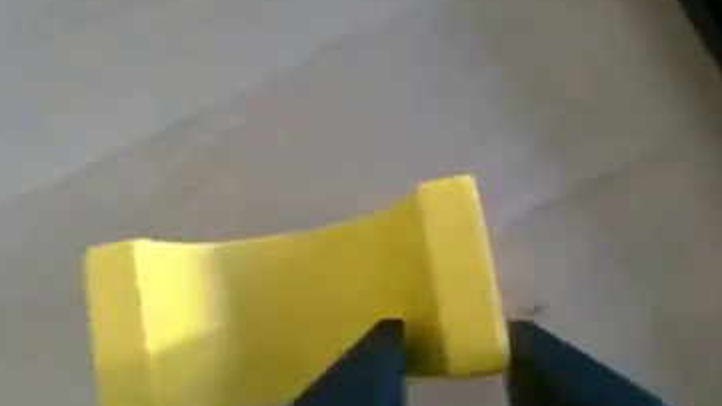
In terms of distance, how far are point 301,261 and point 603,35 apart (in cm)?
7.3

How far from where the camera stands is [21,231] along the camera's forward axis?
0.136 m

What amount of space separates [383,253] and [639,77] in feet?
0.200

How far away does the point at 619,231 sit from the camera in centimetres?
11.6

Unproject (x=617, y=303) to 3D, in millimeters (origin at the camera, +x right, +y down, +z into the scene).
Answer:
(47, 18, 113)

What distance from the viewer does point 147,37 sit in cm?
14.0

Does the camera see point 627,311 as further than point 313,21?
No

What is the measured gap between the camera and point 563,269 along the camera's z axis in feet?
0.382

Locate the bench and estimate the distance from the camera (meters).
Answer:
(5, 75), 0.144 meters

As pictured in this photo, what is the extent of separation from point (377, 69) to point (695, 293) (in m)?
0.074

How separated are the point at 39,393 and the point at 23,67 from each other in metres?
0.069

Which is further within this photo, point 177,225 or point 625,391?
point 177,225

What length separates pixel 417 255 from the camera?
104 millimetres

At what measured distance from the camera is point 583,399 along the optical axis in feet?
0.233

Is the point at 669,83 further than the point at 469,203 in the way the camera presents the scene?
Yes

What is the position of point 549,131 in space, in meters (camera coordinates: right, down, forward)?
(0.036, -0.014, 0.122)

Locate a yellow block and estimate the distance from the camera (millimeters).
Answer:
(285, 325), 108 millimeters

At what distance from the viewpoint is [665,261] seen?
4.46 inches

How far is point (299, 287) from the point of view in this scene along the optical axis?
109mm
